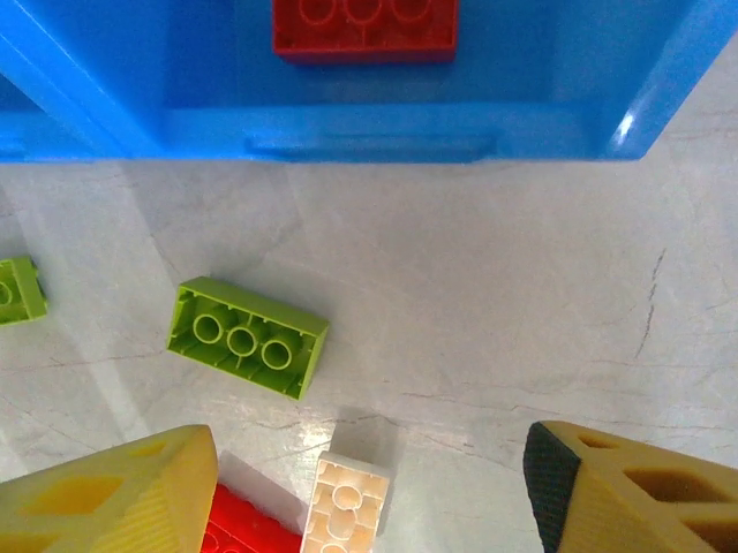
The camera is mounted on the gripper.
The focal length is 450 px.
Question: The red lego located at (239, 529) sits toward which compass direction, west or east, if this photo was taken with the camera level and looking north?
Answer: west

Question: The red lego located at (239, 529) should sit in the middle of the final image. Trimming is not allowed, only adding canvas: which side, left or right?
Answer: left

